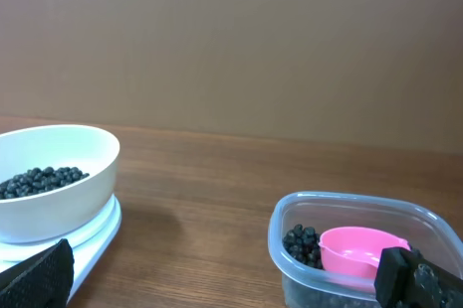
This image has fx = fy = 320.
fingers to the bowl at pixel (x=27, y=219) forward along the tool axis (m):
0.15
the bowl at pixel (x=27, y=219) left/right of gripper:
left
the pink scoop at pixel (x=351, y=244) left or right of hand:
right
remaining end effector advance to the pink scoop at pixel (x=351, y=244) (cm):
16
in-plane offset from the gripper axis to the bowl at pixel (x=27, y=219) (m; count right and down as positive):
[-0.17, 0.10]
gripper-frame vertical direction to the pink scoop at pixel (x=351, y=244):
down
